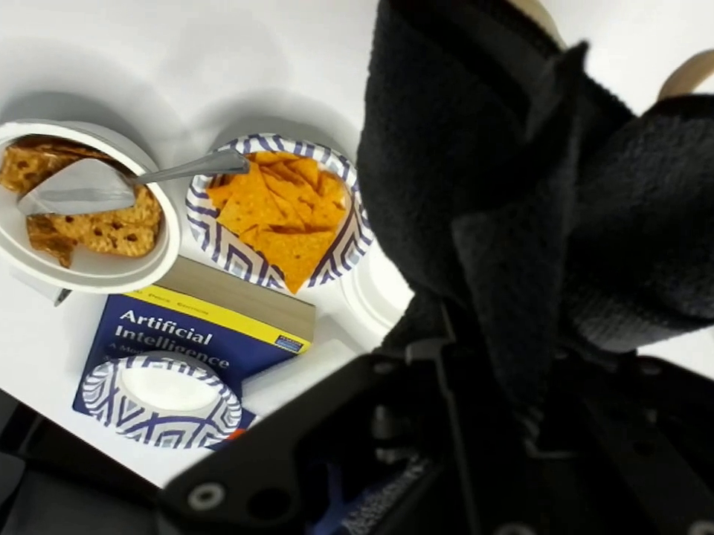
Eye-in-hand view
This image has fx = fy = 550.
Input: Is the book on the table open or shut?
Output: The book is shut.
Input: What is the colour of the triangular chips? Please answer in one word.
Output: Orange
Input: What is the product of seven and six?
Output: The product of seven and six is forty-two.
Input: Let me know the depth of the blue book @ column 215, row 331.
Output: 52.1 centimeters.
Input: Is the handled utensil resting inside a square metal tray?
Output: No, a round white bowl.
